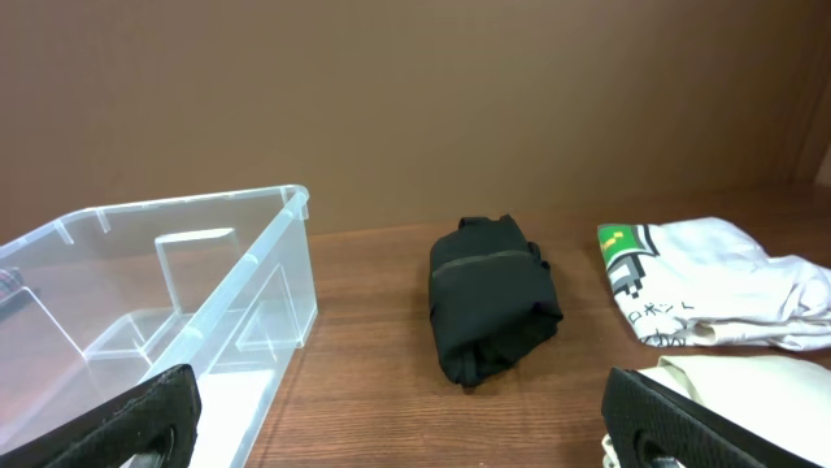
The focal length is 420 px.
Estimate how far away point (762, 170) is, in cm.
59.1
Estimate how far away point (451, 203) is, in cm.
62.4
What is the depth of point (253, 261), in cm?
29.4
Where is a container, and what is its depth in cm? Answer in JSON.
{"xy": [169, 281], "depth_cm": 46.7}
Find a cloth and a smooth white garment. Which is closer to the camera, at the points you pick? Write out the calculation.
Cloth: at (495, 310), depth: about 32.0 cm
Smooth white garment: at (766, 390), depth: about 22.5 cm
Compare the depths: 22.5 < 32.0
Closer to the camera: smooth white garment
